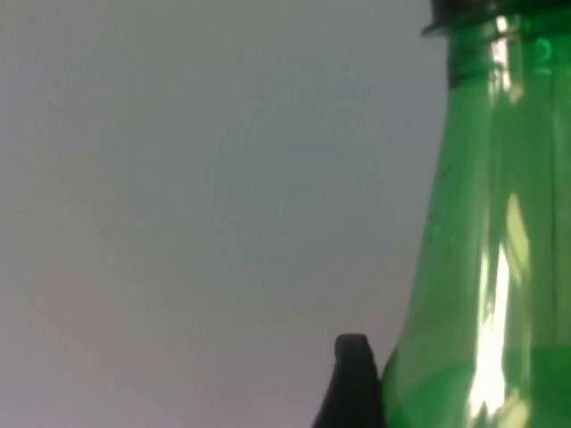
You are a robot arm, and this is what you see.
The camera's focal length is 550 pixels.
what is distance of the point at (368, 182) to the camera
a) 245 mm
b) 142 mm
a

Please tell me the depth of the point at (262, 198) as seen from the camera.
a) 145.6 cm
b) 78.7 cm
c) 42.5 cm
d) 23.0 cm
d

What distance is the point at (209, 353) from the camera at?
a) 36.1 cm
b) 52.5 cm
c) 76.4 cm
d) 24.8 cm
d

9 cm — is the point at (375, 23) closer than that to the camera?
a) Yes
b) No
b

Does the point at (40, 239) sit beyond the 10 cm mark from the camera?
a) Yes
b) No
a

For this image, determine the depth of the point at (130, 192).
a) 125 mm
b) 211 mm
b

